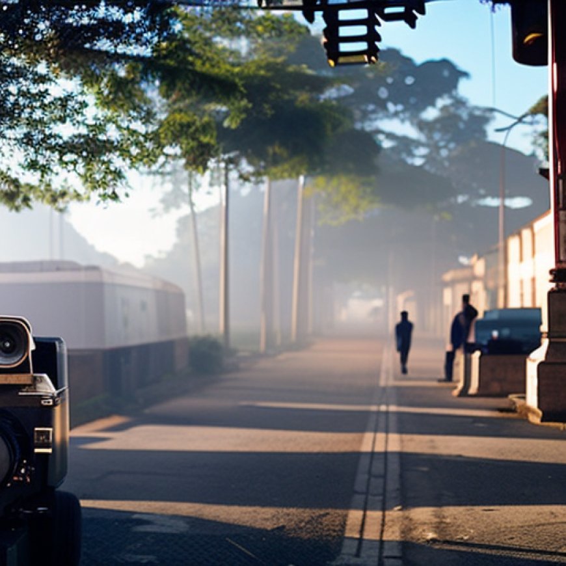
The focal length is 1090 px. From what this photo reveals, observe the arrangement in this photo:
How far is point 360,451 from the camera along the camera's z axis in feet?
43.9

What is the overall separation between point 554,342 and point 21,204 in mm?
9591

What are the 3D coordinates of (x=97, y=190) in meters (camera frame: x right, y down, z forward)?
(-2.96, -1.48, 17.39)

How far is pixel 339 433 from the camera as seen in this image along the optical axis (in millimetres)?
15508

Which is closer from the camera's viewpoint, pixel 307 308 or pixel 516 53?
pixel 516 53

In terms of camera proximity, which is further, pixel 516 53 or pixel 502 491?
pixel 516 53

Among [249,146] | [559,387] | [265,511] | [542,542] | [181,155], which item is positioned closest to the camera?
[542,542]

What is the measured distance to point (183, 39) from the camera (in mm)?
18797

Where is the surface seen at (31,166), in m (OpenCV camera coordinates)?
(-3.75, -1.74, 16.19)

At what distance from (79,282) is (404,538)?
14.9 metres

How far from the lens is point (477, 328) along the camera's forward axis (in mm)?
26719

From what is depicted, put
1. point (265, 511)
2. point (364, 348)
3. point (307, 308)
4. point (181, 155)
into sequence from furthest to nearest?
point (307, 308) → point (364, 348) → point (181, 155) → point (265, 511)

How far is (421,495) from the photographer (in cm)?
1001

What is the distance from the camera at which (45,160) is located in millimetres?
16453

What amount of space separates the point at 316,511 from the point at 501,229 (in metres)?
38.9

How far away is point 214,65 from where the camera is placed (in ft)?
68.5

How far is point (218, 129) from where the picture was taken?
32125mm

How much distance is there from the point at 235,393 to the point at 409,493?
1398 cm

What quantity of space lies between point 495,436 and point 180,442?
13.7 feet

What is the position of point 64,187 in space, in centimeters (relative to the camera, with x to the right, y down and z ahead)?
(-387, -170, 1925)

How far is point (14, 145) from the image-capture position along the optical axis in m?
16.1

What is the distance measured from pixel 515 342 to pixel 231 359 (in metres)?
22.0

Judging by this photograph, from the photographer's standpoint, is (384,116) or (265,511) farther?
(384,116)
